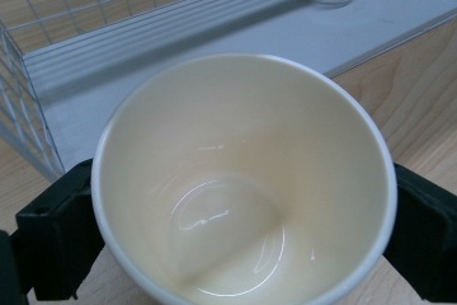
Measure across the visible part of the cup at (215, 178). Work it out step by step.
True size ≈ 7.8 cm
Edges: (93, 178), (395, 178)
Apparent size = 395 - 93 = 302 px
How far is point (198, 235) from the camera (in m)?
0.11
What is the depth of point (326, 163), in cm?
9.1
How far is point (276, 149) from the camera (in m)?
0.11
